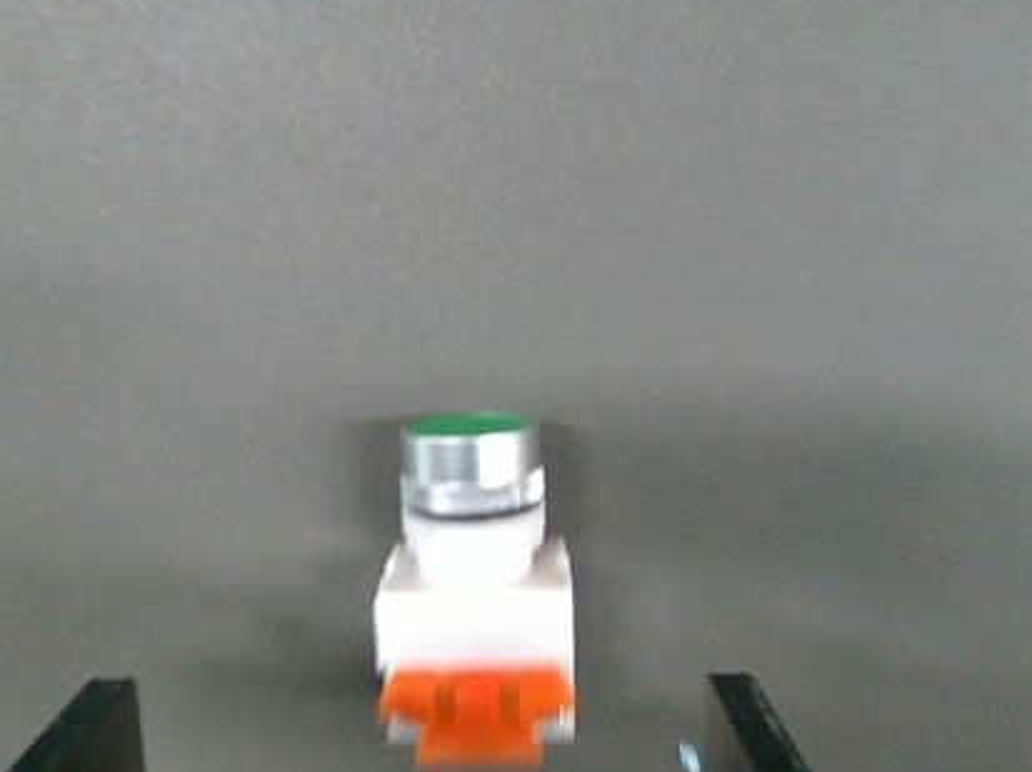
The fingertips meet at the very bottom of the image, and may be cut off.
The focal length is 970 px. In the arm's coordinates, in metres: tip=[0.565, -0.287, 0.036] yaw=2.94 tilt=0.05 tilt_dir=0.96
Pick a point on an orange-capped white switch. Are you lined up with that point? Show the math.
Orange-capped white switch: at (476, 588)
Where the gripper would land: (434, 693)
Error right in the picture: about 0.008 m
Error up in the picture: about 0.018 m
Picture right, in the arm's axes = (cos(yaw), sin(yaw)) = (cos(2.94), sin(2.94)) = (-0.980, 0.200)
Picture up, in the arm's axes = (-sin(yaw), cos(yaw)) = (-0.200, -0.980)
Move = error right * picture right + error up * picture up = 0.008 * (-0.980, 0.200) + 0.018 * (-0.200, -0.980) = (-0.011, -0.016) m
New position = tip + move = (0.565, -0.287) + (-0.011, -0.016) = (0.554, -0.303) m
Length of the move = sqrt((-0.011)^2 + (-0.016)^2) = 0.019 m
Lined up (within 0.02 m)? 0.019 < 0.02, so yes
